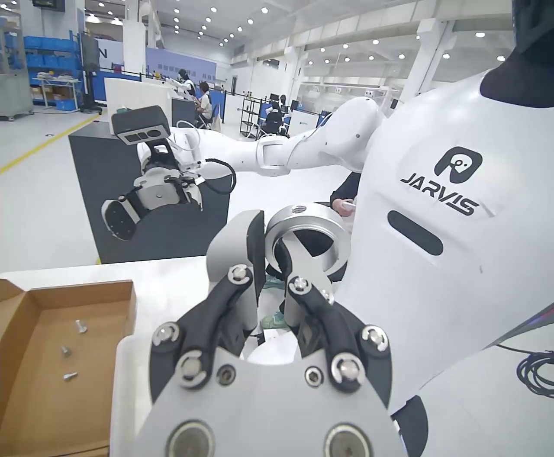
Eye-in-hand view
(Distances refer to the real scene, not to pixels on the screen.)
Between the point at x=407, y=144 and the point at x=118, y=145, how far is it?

around 1.142m

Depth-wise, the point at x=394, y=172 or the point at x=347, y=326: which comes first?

the point at x=347, y=326

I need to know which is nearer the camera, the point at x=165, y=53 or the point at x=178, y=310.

the point at x=178, y=310

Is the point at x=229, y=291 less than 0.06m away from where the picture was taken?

no

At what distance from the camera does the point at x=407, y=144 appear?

around 0.226m

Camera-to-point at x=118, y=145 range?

around 0.922m

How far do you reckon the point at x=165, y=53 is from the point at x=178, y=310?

around 7.650m

